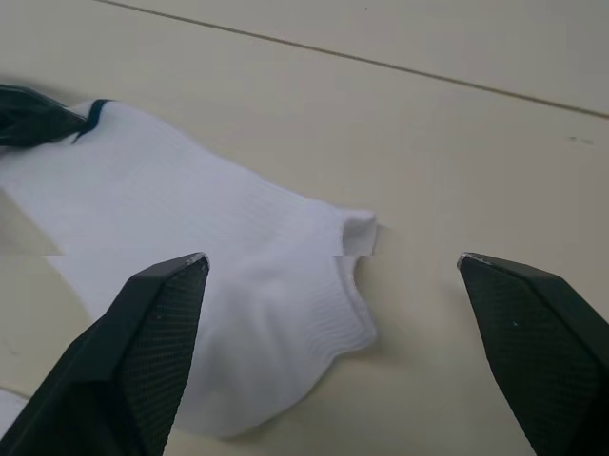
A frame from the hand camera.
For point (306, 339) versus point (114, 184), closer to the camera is point (306, 339).
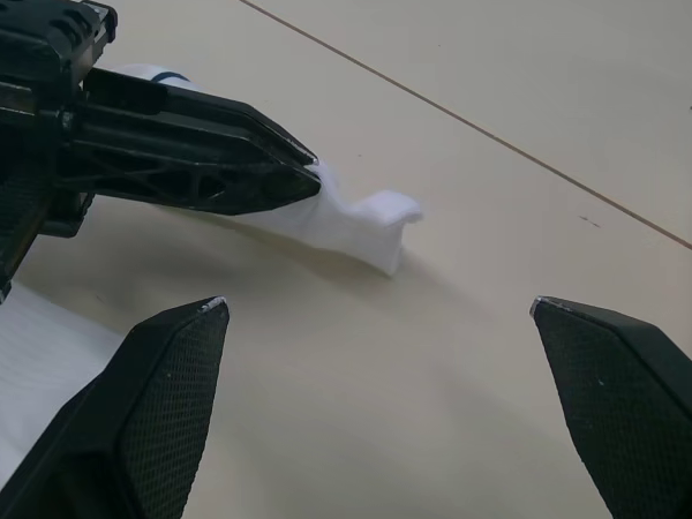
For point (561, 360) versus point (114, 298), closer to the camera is point (561, 360).
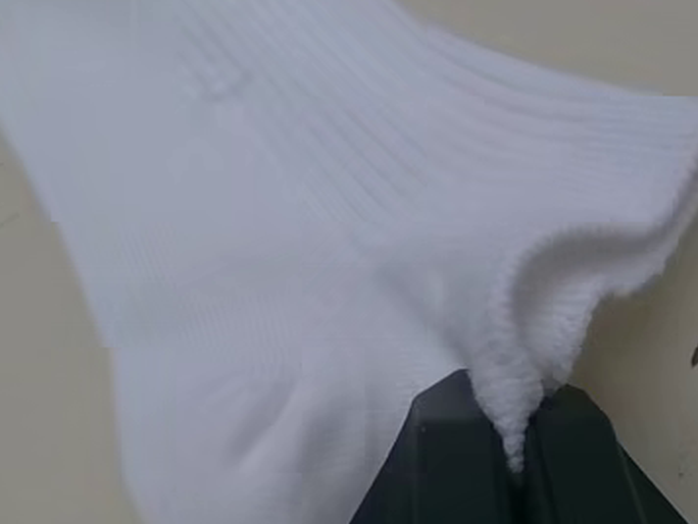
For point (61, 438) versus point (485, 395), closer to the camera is point (485, 395).
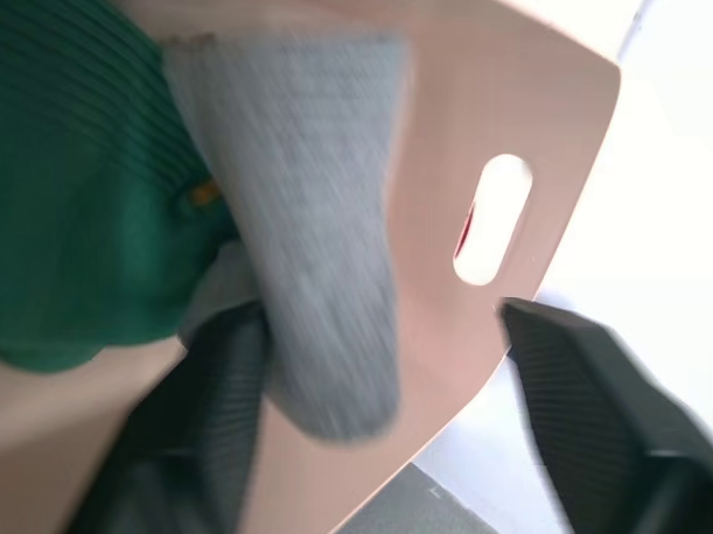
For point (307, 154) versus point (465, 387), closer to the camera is point (307, 154).
